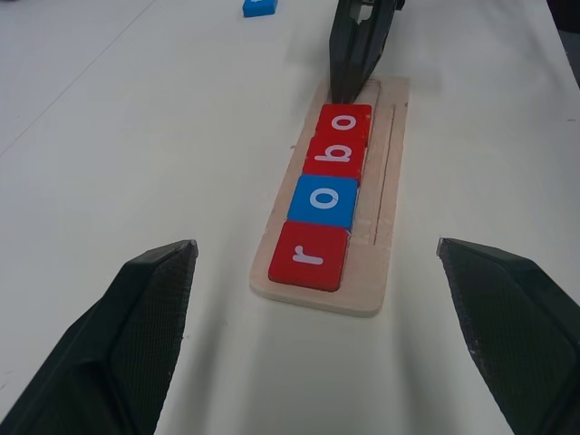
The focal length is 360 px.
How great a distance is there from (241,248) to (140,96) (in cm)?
16.6

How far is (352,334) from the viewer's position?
0.14m

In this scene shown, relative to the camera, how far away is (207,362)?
142 millimetres

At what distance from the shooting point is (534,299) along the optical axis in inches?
2.57

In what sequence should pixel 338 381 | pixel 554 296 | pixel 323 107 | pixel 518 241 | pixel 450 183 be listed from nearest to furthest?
pixel 554 296
pixel 338 381
pixel 518 241
pixel 450 183
pixel 323 107

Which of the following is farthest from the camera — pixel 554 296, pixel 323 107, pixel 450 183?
pixel 323 107

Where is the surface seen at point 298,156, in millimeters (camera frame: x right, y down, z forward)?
(5, -36, 203)

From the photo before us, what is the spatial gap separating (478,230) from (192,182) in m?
0.15

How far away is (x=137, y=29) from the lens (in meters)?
0.34

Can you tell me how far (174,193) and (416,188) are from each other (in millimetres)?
130

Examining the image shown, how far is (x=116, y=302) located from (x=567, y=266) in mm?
169

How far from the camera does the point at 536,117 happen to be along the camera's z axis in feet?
0.67

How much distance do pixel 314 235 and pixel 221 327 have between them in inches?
2.18

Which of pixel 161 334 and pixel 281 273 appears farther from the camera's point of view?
pixel 281 273

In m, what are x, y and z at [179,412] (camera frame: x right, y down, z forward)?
(-0.041, 0.071, 0.132)

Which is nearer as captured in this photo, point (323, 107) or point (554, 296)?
point (554, 296)

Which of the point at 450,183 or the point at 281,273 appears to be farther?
the point at 450,183

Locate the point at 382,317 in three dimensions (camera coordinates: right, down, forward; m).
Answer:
(0.037, 0.039, 0.145)

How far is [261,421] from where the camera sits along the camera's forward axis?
0.13m

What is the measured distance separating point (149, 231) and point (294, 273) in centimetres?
8.5

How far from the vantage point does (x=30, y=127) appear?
0.26 meters

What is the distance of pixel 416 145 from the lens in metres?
0.20

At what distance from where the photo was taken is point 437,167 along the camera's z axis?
19.0 centimetres
